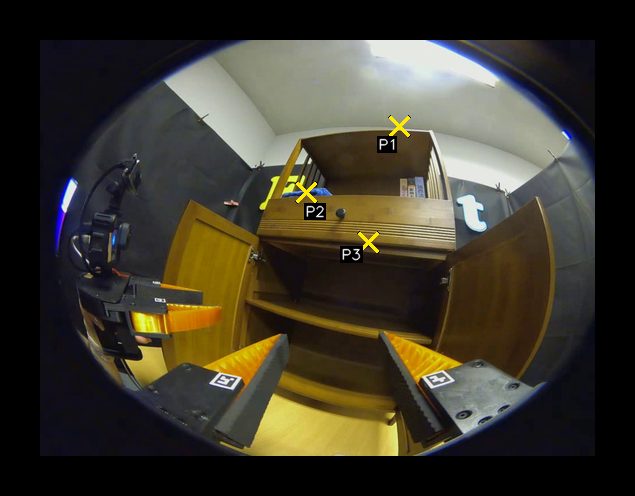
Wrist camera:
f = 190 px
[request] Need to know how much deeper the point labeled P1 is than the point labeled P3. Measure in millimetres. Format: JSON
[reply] {"result_mm": 1114}
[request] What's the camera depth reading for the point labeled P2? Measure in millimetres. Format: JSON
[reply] {"result_mm": 614}
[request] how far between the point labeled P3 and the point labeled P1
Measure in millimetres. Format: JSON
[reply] {"result_mm": 2093}
